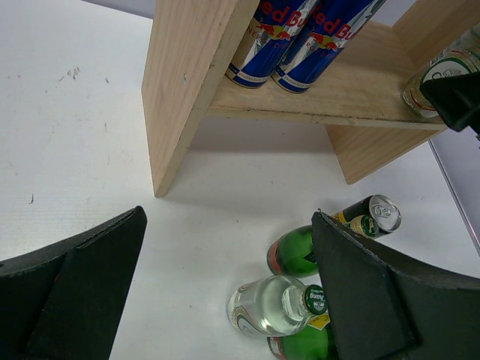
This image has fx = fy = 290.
Q1. In the left-right direction, how far is the green bottle near <313, 344> from the fingers in cm? No need to be exact. Leave out the unit. Positive means right.
A1. 9

Q2. How far back from the lens is the green bottle near <313, 344> in cm? No need to be exact. Leave out the unit.
A2. 32

